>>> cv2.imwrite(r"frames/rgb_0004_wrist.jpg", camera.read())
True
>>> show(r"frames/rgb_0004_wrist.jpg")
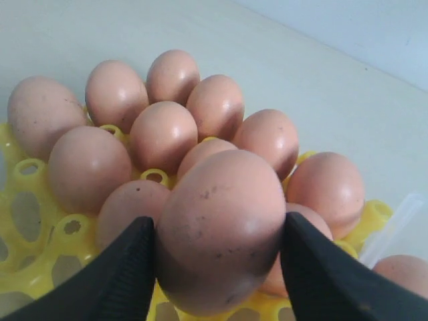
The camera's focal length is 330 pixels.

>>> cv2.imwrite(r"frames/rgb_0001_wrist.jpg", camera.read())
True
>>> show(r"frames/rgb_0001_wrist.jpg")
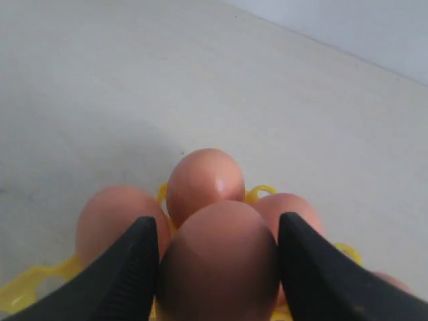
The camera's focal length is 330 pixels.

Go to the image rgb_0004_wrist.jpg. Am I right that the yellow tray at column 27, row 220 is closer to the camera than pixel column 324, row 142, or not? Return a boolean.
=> true
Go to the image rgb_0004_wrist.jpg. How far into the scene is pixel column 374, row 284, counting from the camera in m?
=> ~0.073 metres
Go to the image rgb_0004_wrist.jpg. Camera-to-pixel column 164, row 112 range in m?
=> ~0.192 metres
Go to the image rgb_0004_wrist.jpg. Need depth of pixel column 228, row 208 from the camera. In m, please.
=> ~0.099 metres
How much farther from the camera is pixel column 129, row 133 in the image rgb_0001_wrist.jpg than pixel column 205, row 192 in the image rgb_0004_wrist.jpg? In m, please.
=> 0.175 metres
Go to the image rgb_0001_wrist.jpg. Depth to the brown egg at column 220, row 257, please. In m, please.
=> ~0.102 metres
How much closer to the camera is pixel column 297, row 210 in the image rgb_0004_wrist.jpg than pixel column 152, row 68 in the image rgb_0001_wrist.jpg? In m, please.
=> 0.181 metres
